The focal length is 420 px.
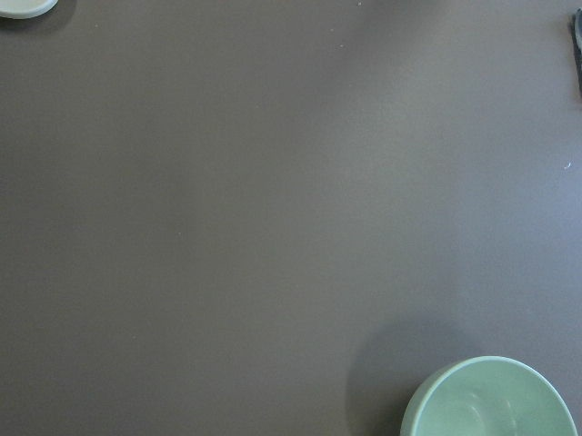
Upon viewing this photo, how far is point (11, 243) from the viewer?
0.309 m

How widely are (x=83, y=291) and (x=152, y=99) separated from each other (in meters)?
0.164

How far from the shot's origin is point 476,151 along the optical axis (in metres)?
0.410

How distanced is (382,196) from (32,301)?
0.949 ft

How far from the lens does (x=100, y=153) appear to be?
33.6 cm

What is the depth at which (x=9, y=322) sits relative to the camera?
0.297 m

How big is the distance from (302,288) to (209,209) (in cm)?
9.9

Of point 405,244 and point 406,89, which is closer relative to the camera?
point 405,244

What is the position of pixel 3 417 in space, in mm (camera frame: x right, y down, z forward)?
(-195, 134, 284)

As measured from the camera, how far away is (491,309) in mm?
376

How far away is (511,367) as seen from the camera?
32.5 cm

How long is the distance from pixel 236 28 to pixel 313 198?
17.2 cm

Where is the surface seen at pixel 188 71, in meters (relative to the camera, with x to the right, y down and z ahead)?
(-0.089, -0.129, 0.367)

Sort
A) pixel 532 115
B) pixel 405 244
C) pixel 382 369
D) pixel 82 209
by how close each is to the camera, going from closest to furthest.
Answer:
pixel 82 209 → pixel 382 369 → pixel 405 244 → pixel 532 115

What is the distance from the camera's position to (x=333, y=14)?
411mm

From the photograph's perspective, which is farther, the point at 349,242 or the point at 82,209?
the point at 349,242

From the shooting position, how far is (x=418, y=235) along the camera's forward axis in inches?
14.87

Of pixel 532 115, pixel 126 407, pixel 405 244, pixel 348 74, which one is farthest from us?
pixel 532 115

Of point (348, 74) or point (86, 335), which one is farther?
point (348, 74)

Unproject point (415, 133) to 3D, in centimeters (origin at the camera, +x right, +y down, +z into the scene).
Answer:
(11.7, -8.3, 40.0)

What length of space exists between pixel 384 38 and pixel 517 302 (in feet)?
0.921

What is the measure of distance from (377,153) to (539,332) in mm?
219

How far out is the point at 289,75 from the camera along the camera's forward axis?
386mm
